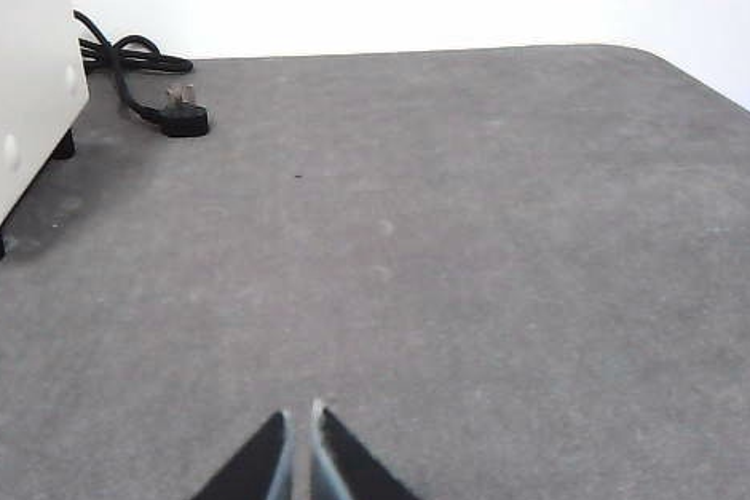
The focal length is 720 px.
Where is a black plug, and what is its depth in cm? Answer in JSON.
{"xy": [184, 119], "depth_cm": 55.7}
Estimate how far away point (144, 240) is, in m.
0.426
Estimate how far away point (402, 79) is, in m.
0.679
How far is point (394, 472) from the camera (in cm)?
27.8
